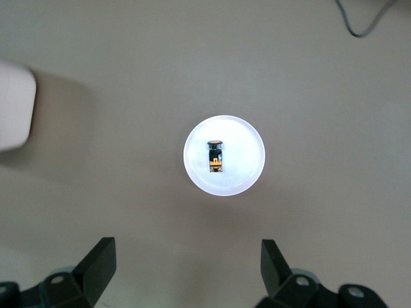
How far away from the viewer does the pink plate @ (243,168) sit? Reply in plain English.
Depth: 578 mm.

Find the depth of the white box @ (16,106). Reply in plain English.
It's roughly 538 mm from the lens.

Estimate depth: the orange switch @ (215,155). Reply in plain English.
Roughly 547 mm.

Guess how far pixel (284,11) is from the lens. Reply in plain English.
Maybe 532 mm.

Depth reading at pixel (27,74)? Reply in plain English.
Depth: 566 mm.

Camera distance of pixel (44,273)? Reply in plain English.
About 663 mm from the camera.

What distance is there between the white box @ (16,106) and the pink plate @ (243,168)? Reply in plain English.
About 522 mm.

